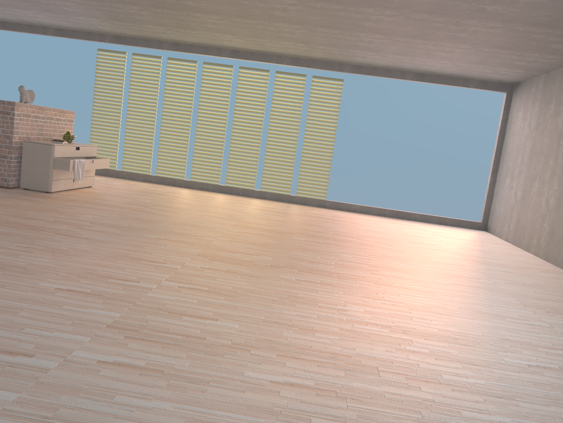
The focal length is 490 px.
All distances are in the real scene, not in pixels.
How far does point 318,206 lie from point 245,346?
20.8ft

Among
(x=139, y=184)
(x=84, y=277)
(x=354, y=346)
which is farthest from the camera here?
(x=139, y=184)

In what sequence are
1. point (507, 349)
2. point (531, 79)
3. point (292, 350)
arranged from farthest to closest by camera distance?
point (531, 79), point (507, 349), point (292, 350)

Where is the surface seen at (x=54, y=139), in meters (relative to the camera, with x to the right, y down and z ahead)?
(-3.17, -1.01, 6.81)

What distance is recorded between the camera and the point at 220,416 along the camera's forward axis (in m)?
1.73

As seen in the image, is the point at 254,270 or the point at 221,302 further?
the point at 254,270

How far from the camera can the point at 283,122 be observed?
27.8 ft

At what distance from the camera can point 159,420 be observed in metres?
1.65

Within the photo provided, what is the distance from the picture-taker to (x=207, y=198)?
7.66 metres

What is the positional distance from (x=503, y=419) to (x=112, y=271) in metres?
2.43

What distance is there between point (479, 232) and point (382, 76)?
10.0ft

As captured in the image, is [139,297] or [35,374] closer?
[35,374]

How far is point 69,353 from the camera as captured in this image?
203 cm

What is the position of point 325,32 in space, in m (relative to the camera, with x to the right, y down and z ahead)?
(0.57, -2.29, 6.24)

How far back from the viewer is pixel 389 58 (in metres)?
7.29

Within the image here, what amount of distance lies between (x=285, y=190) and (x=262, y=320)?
599cm

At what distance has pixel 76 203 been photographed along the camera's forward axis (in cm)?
562

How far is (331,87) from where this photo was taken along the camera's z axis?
8.32 meters

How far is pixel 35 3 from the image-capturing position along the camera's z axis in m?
6.87

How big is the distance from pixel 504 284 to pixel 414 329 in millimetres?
1986

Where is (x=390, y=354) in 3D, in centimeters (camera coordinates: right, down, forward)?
(55, 73, 248)

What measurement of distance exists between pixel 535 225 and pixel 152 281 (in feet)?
17.7
